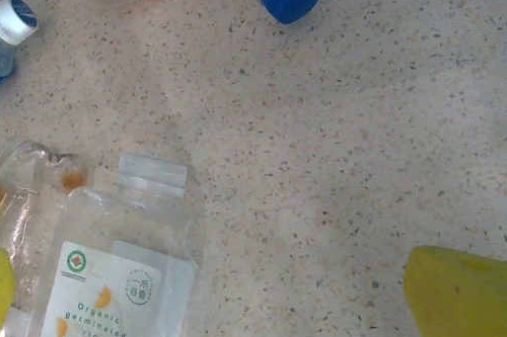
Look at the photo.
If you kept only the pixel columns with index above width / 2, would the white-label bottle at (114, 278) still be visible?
no

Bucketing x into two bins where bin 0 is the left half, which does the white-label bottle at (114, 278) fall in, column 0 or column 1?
column 0

